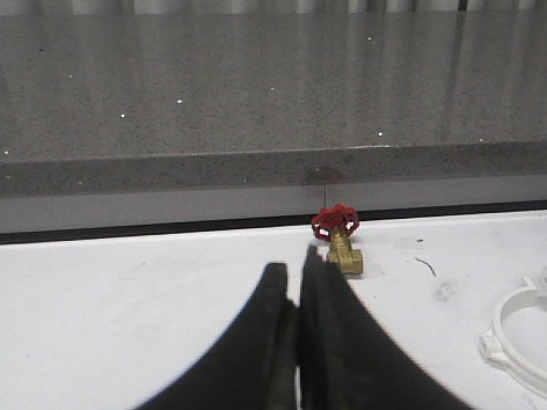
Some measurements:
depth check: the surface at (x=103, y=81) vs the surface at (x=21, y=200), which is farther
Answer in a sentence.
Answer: The surface at (x=103, y=81) is farther.
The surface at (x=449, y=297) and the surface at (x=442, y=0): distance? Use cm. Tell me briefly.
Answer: About 82.3 cm.
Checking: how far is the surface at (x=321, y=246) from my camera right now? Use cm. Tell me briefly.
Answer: Roughly 60.6 cm from the viewpoint.
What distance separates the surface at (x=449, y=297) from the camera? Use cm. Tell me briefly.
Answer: 53.4 cm.
